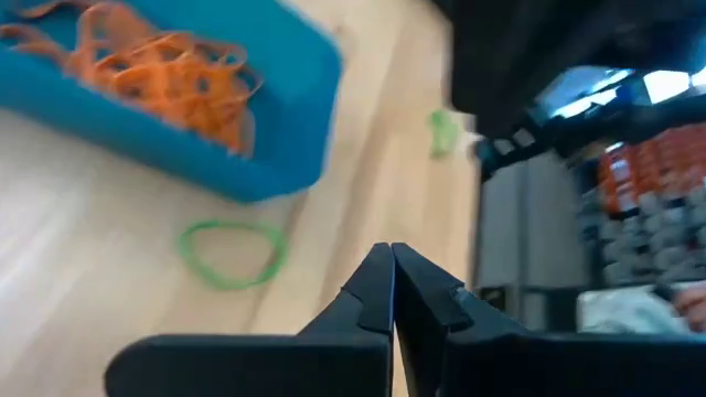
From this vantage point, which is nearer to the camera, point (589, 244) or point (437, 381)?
point (437, 381)

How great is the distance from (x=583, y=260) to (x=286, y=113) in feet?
11.23

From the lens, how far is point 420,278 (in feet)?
0.26

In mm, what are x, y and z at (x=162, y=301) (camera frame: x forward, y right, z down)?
(203, -111, 57)

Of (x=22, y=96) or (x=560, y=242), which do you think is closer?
(x=22, y=96)

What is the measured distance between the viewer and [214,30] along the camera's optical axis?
255mm

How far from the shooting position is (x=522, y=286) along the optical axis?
2.19m

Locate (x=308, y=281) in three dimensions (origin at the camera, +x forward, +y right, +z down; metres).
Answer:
(0.269, -0.036, 0.060)

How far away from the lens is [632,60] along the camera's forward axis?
0.536 ft

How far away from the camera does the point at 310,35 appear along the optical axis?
25.9cm

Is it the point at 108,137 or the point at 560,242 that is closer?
the point at 108,137

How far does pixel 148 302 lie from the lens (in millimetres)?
198

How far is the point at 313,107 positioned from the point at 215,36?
0.288 ft

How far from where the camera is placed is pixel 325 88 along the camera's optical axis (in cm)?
26.0

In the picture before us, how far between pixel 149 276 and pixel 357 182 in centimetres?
18.8

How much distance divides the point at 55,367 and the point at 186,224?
9.3 centimetres

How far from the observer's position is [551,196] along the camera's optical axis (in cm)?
292.4

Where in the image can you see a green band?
(231,253)
